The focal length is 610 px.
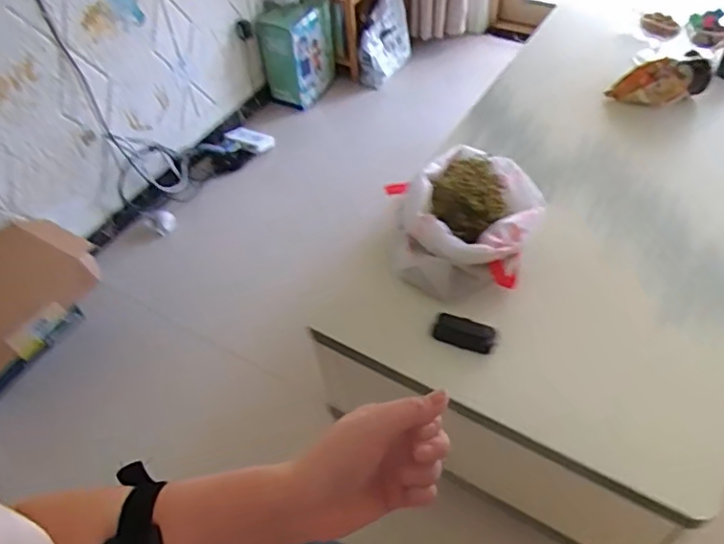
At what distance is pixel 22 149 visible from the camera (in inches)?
61.84

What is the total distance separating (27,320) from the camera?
4.879 ft

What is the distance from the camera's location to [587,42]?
156.3 centimetres

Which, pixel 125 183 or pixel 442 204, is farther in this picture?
pixel 125 183

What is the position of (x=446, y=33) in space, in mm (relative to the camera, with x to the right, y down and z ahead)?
(350, -986, 2510)

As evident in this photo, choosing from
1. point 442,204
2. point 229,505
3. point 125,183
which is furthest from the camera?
point 125,183

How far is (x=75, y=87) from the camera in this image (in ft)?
5.406

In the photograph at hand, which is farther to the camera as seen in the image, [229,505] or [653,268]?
[653,268]

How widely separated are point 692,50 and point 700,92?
0.100 metres

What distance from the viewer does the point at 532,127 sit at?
1.453 metres

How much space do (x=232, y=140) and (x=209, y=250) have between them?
2.008 ft

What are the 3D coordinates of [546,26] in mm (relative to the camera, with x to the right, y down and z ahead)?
(504, -672, 1663)

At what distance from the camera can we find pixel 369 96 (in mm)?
2478

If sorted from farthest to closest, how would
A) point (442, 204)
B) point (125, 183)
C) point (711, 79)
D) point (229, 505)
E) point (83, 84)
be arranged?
point (125, 183) → point (83, 84) → point (711, 79) → point (442, 204) → point (229, 505)

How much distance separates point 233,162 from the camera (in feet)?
7.158

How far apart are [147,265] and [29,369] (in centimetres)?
42.4

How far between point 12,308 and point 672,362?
1470 mm

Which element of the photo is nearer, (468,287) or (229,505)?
(229,505)

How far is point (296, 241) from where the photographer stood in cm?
159.7

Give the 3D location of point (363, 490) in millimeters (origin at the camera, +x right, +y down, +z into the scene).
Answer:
(1, 137, 381)

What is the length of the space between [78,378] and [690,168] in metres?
1.644

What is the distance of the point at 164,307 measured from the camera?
173.5 cm

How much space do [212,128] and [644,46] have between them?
135.2cm
